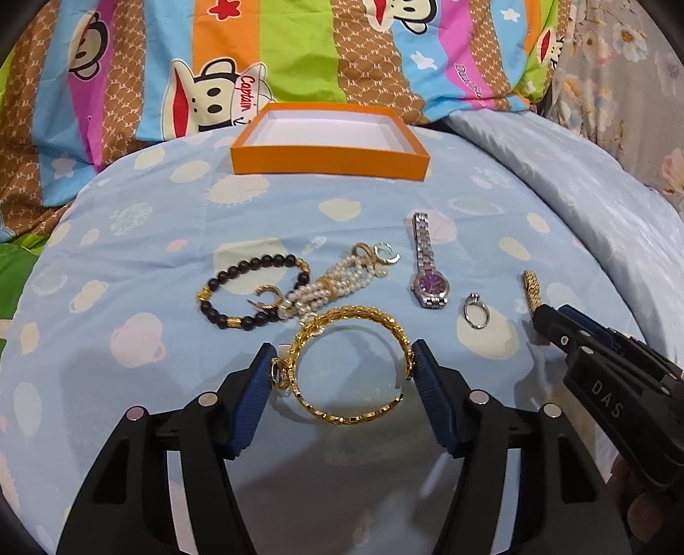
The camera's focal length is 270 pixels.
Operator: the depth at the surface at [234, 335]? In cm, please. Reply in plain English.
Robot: The camera sees the surface at [234, 335] at a depth of 14.2 centimetres.
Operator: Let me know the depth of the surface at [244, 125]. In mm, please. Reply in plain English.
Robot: From where the picture was taken, the surface at [244, 125] is about 353 millimetres away.
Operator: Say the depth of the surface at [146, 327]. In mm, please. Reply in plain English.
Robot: Looking through the camera, the surface at [146, 327] is about 137 millimetres away.
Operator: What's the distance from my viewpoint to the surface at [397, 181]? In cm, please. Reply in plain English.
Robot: Relative to the camera, the surface at [397, 181] sits at a depth of 26.3 centimetres.
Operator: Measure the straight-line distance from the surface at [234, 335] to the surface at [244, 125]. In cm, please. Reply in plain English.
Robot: The distance separating the surface at [234, 335] and the surface at [244, 125] is roughly 35.5 centimetres.
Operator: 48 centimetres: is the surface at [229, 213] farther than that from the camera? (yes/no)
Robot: no
